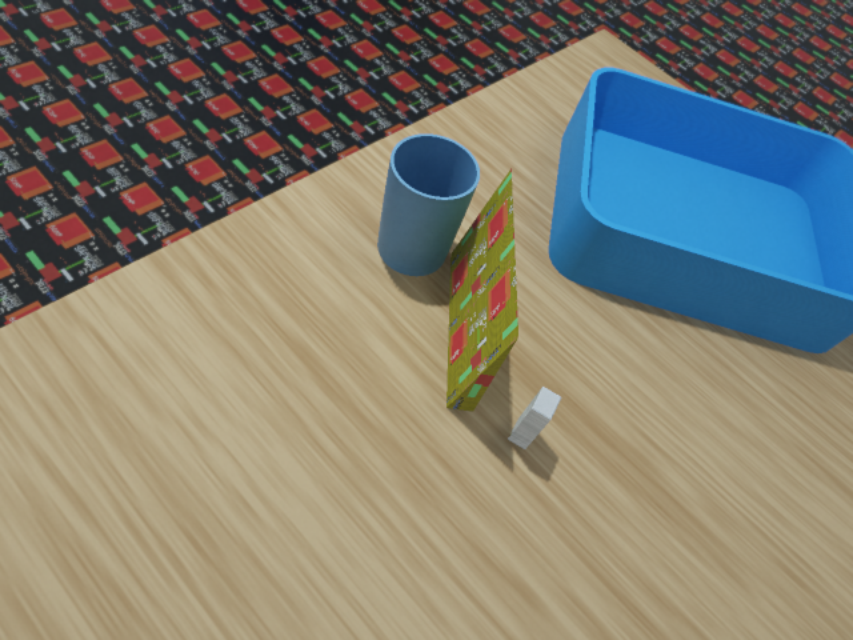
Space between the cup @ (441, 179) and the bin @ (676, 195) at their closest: 3.7 inches
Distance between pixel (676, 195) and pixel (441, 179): 11.0 inches
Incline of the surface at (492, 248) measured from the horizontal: 79°
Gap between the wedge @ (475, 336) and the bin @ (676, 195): 2.9 inches
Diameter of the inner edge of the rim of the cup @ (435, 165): 2.5 inches
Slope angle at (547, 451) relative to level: 0°
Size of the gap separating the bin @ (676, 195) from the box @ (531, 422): 6.0 inches
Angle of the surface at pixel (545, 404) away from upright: 90°
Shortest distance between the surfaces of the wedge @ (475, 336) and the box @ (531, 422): 1.3 inches
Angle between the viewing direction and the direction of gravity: 35°
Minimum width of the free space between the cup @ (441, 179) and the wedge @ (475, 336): 0.2 inches
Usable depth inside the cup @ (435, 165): 3.5 inches
